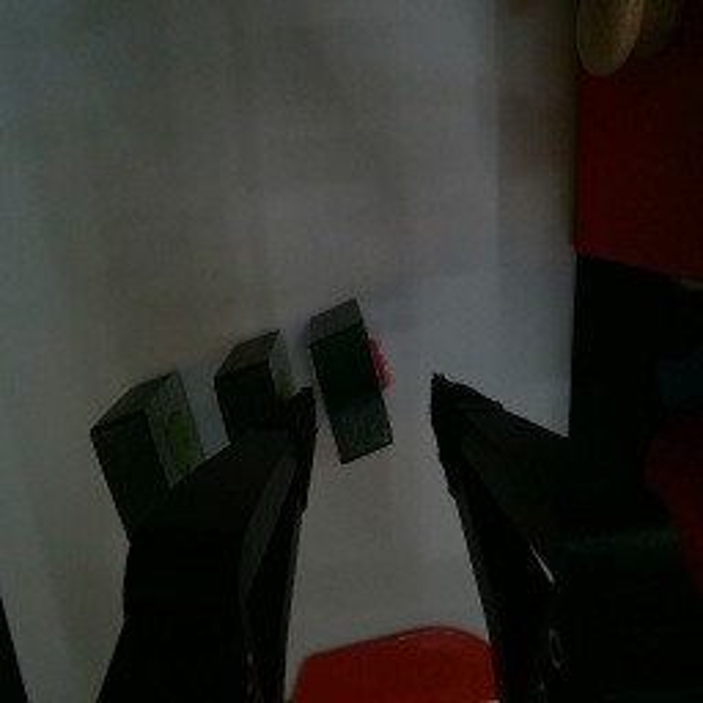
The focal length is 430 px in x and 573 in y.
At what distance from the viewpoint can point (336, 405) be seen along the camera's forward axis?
165 millimetres

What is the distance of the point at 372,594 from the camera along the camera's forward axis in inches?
8.64

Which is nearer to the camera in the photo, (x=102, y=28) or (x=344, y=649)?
(x=102, y=28)

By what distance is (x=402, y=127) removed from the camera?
0.564 ft

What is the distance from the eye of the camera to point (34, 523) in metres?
0.200

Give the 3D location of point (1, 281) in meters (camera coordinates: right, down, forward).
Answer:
(-0.146, -0.022, 0.176)

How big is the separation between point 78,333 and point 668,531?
20.6 cm

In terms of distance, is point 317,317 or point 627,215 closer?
point 627,215

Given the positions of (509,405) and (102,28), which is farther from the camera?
(509,405)

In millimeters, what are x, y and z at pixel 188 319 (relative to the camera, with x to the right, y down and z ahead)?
(-71, -10, 184)

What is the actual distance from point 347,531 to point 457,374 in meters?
0.078

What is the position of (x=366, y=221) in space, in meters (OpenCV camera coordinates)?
(0.005, -0.041, 0.179)

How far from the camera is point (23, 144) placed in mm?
166

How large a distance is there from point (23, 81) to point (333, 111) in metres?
0.118

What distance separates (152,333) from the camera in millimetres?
184

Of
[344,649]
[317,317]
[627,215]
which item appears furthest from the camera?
[344,649]

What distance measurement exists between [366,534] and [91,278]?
0.494 ft

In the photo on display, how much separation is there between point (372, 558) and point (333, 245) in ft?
0.386

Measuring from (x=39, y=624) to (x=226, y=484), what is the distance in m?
0.199

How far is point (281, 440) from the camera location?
10.4 centimetres

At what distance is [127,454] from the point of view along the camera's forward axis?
0.161m

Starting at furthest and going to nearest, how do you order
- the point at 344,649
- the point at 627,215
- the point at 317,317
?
the point at 344,649, the point at 317,317, the point at 627,215

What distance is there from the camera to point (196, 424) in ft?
0.637
